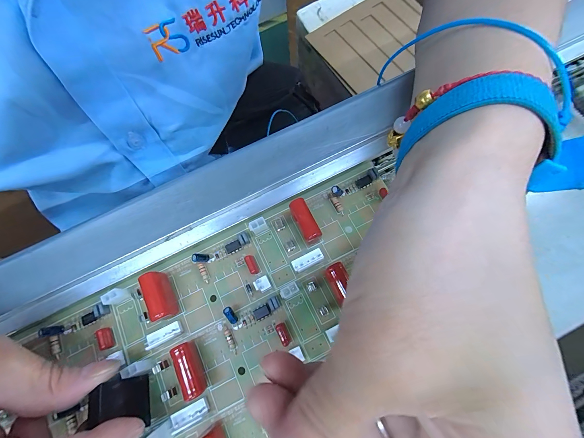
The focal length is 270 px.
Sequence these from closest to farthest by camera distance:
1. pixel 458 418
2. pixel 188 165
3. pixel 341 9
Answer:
pixel 458 418, pixel 188 165, pixel 341 9

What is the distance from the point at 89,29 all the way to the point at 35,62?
0.110ft

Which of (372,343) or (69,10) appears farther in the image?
(69,10)

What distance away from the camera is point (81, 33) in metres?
0.143

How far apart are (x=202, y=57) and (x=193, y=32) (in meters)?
0.014

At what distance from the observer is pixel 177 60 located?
17.2 cm

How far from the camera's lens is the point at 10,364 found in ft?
0.367

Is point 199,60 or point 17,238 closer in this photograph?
point 199,60

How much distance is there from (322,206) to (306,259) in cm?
3.7

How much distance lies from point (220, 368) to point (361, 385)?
117mm

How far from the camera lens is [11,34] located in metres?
0.123

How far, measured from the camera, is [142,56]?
16.6cm

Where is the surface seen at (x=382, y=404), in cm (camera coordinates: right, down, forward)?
(2.1, 4.2, 6.0)

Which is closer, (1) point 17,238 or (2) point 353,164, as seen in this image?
(2) point 353,164

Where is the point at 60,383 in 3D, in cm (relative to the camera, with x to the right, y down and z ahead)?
(-10.4, 7.4, 12.0)

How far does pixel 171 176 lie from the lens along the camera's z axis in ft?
0.766

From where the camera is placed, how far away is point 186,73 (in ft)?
0.584

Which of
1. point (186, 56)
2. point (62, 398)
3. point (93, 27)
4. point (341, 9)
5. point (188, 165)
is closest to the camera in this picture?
point (62, 398)

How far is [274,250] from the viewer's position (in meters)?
0.170

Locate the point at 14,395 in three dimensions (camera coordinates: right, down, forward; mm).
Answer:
(-115, 73, 110)

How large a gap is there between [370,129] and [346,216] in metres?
0.060

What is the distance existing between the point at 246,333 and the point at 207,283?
39 mm

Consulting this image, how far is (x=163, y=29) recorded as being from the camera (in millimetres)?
162
